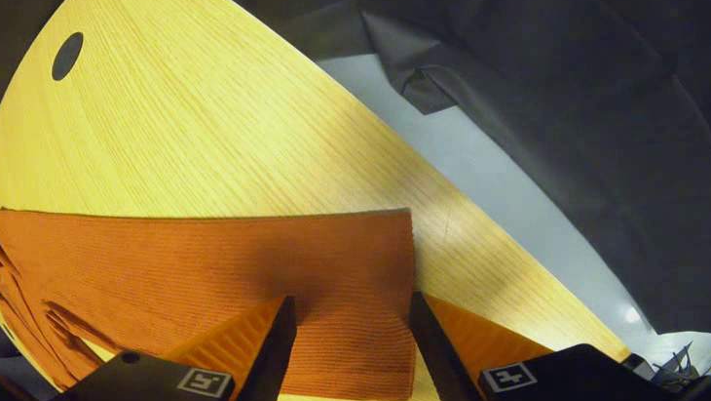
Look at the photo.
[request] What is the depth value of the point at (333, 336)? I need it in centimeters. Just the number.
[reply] 13.2
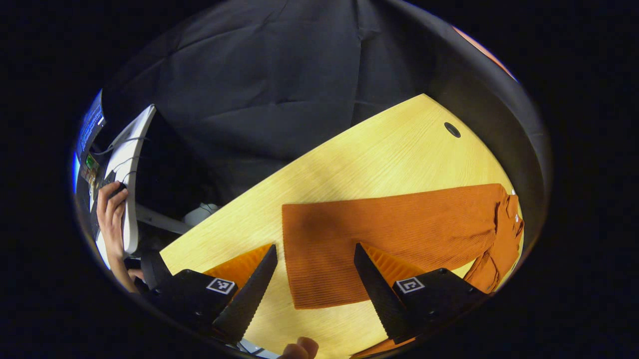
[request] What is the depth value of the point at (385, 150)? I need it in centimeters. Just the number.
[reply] 21.3
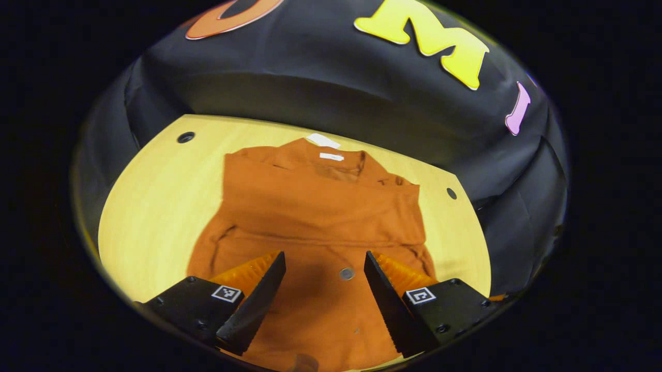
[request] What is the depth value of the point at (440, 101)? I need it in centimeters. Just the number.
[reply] 30.1
